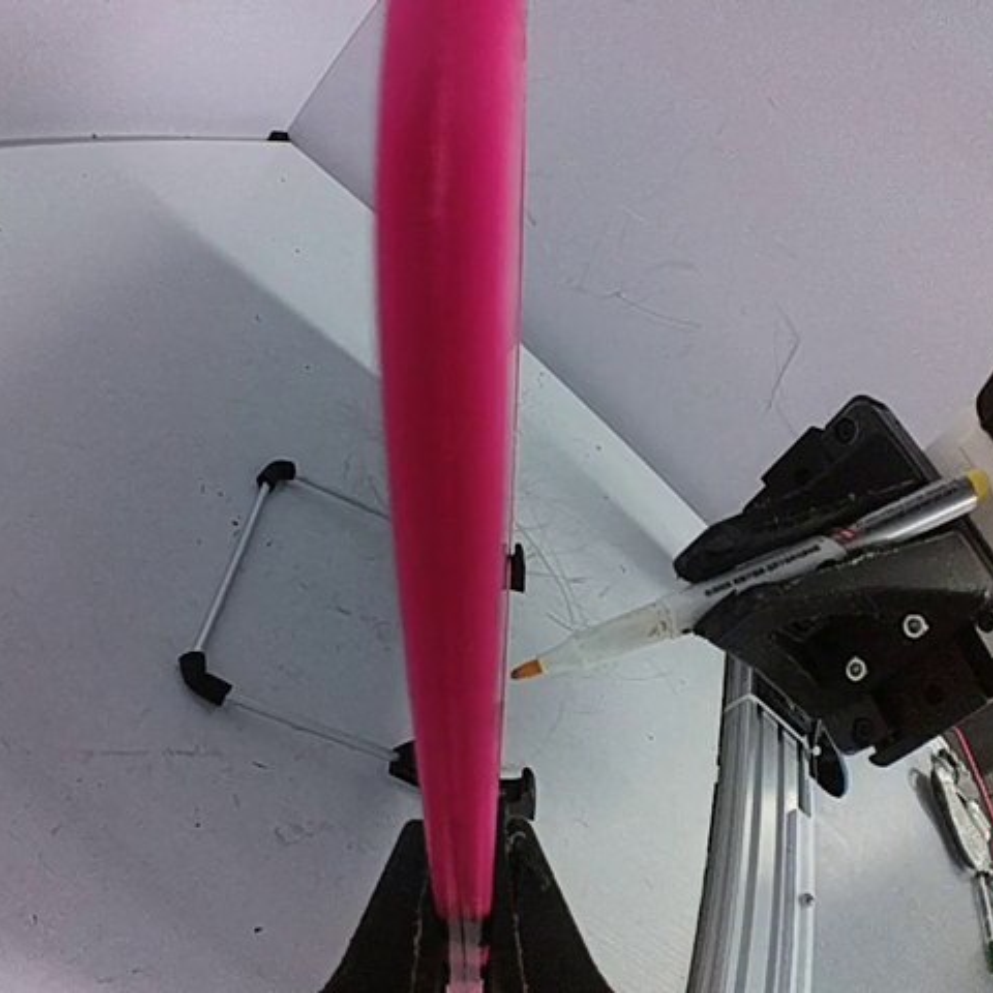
Q: lateral delta fingertips to the marker at pixel (942, 501)
Use a full sentence.
A: The lateral move that lines the hand up with the marker at pixel (942, 501) is 4.8 inches right.
Q: whats the distance gripper tips -> the pink bar at pixel (452, 98)
Reply in plain English.
A: Distance from the fingertips to the pink bar at pixel (452, 98): 3.7 inches.
Q: Looking through the gripper camera, what's the vertical distance between the gripper's aim line and the marker at pixel (942, 501)? Use a full sentence.
A: In the gripper's frame, the marker at pixel (942, 501) sits relative to its pointing line, up or down, at 0.6 inches up.
